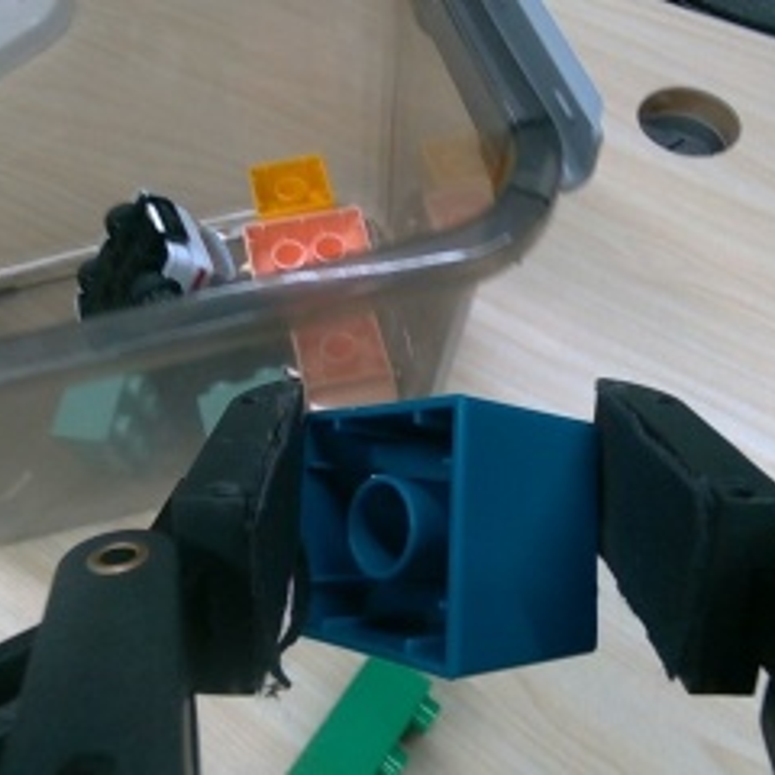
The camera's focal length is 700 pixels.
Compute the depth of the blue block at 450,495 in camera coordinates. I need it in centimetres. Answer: roughly 8.9 centimetres
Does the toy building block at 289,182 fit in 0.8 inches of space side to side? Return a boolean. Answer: false
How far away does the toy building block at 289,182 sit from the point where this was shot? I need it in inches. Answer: roughly 11.6 inches
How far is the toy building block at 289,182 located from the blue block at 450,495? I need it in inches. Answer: roughly 9.2 inches
